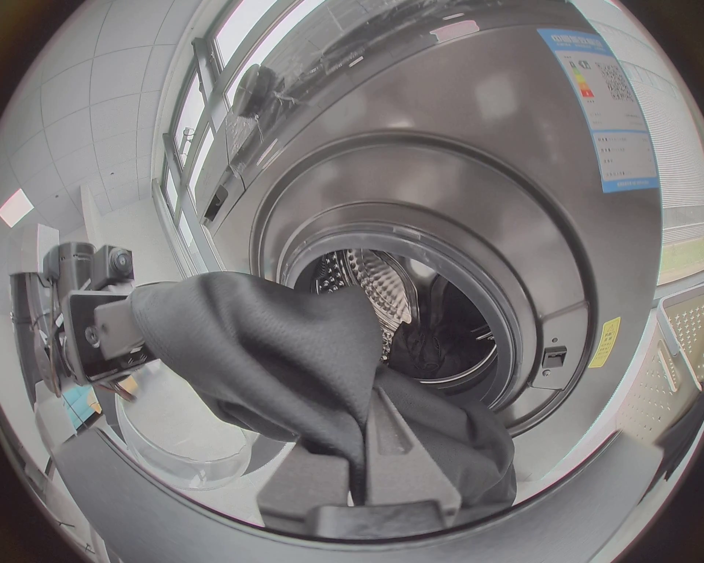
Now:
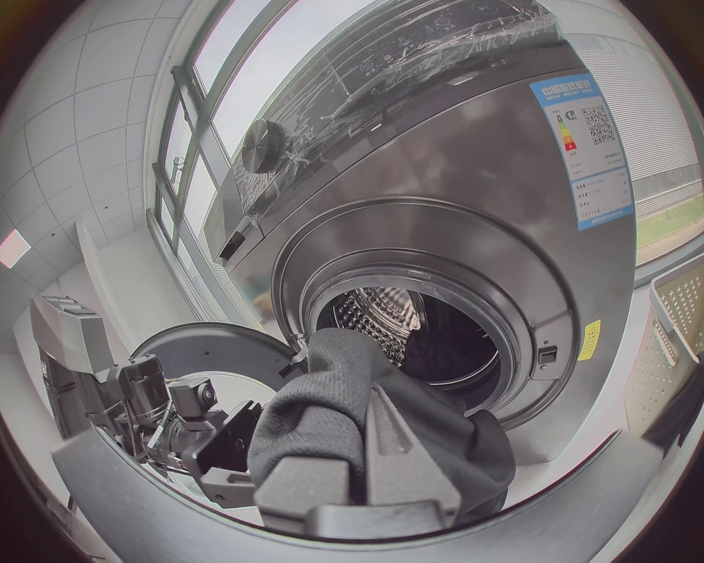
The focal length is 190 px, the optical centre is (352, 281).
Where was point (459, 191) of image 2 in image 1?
[462, 128]
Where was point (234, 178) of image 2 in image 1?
[224, 129]
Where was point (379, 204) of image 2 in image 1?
[366, 143]
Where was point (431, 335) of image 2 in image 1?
[421, 330]
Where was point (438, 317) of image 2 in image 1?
[431, 313]
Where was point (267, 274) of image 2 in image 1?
[246, 234]
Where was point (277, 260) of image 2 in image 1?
[256, 217]
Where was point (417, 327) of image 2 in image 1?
[408, 320]
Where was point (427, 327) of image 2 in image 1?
[418, 321]
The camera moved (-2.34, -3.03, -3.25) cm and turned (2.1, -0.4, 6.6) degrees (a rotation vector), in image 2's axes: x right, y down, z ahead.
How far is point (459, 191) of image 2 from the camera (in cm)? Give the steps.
In image 1: (462, 128)
Lens distortion: too large to triangulate
Depth by eye ≈ 12.1 cm
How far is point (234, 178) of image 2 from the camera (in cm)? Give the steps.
In image 1: (224, 129)
Lens distortion: too large to triangulate
Depth by eye ≈ 22.3 cm
